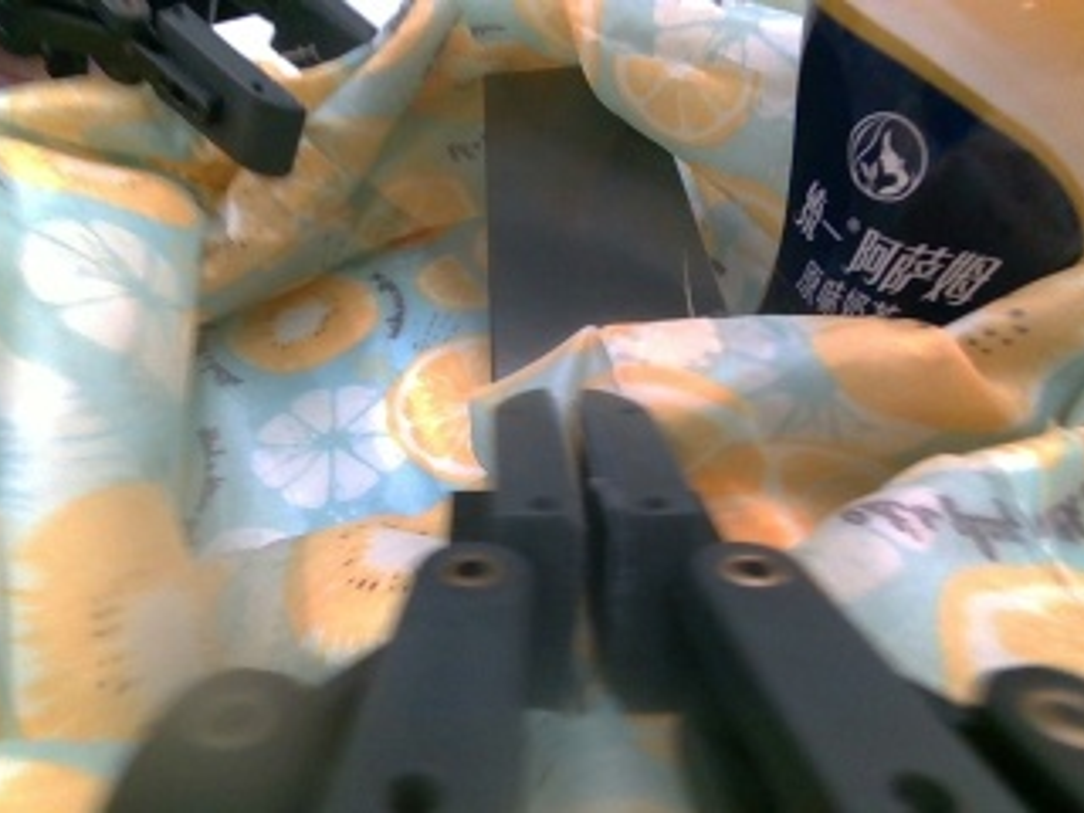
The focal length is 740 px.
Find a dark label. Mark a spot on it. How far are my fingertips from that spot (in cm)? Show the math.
Where the fingertips would meet: at (558, 448), depth ~ 11.2 cm
Dark label: at (950, 188), depth ~ 9.8 cm
Ahead = object depth - fingertip depth = 9.8 - 11.2 = -1.4 cm
Right of the fingertips ~ 5.1 cm
Down from the fingertips ~ -3.6 cm
Total distance = sqrt(ahead**2 + right**2 + down**2) = sqrt((-1.4)**2 + 5.1**2 + (-3.6)**2) = 6.4 cm
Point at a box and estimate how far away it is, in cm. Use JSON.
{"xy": [580, 221], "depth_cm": 17.7}
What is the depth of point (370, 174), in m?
0.225
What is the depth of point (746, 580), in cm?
6.7
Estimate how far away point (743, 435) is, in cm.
10.0
